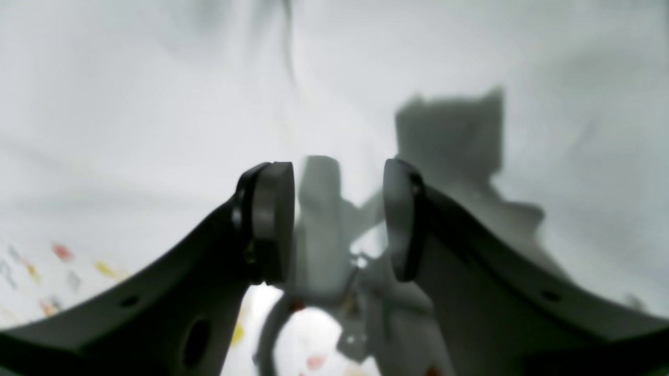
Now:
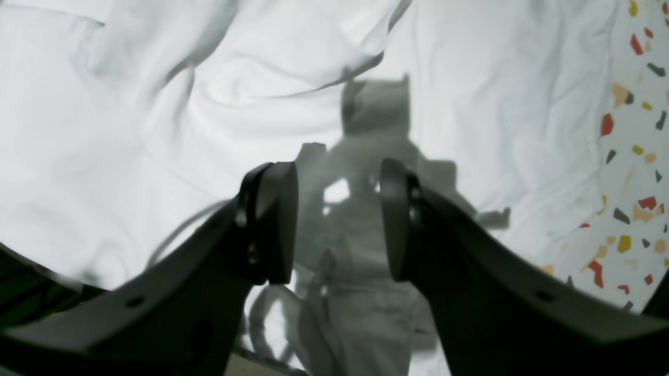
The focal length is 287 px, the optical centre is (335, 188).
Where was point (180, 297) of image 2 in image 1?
on the gripper
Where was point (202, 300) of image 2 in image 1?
on the gripper
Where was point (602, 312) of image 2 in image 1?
on the gripper
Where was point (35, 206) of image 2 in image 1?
out of view
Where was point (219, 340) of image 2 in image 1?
on the gripper
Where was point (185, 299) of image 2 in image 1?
on the gripper
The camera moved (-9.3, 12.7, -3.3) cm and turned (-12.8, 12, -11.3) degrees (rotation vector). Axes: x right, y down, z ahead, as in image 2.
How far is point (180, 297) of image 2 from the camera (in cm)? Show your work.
In image 1: it moves with the camera, so can't triangulate
Depth by eye ≈ 5.9 cm
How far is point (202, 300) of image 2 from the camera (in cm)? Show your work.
In image 1: it moves with the camera, so can't triangulate
Depth by eye ≈ 6.7 cm
